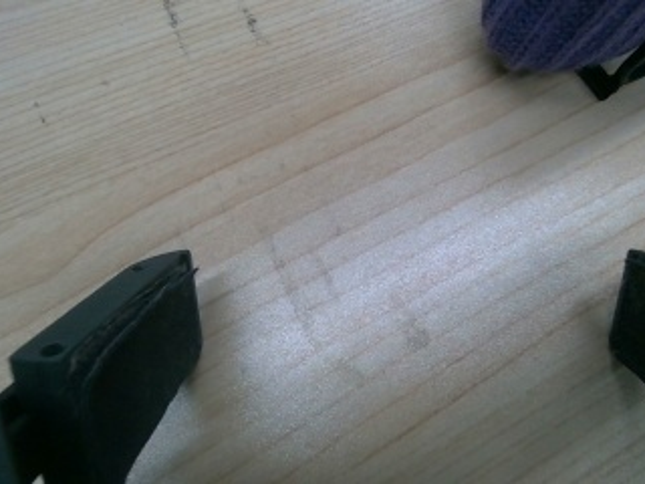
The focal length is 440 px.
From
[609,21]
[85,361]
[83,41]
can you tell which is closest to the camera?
[85,361]

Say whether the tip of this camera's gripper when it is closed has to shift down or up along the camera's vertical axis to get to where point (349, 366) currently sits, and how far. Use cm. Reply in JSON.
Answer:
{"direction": "down", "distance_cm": 2.0}

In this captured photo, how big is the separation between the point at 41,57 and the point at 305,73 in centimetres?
7.9

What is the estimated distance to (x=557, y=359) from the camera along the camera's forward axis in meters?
0.093

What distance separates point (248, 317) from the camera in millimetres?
103

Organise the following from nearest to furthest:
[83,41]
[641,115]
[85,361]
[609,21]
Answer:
[85,361] < [609,21] < [641,115] < [83,41]

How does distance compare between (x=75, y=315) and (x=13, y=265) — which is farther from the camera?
(x=13, y=265)

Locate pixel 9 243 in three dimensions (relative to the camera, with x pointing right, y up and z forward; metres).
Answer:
(-0.078, 0.000, 0.116)

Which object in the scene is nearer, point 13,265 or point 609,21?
point 609,21

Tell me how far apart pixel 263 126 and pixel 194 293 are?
5.4 cm

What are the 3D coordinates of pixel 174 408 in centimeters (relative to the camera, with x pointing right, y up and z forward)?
(-3.2, -3.6, 9.8)

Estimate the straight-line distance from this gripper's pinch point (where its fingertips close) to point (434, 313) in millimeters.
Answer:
17

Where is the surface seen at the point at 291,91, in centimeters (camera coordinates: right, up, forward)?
(-0.8, 4.2, 12.3)

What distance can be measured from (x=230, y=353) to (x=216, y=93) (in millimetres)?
72

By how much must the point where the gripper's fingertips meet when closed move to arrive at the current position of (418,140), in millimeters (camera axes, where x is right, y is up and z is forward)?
(7, 35, 2)

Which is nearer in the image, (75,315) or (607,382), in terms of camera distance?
(75,315)

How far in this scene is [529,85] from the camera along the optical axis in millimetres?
117

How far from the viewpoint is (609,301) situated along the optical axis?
0.096 meters

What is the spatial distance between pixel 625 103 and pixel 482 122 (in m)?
0.040

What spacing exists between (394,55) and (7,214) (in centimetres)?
11.2

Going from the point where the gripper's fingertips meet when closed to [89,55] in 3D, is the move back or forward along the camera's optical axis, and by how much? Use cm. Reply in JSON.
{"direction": "forward", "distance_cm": 2.1}

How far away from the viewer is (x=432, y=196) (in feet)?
0.357

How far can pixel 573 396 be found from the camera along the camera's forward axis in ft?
0.295

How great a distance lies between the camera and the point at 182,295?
0.082 m

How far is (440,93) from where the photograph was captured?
11.9cm

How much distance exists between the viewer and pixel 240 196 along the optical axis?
11.4 cm
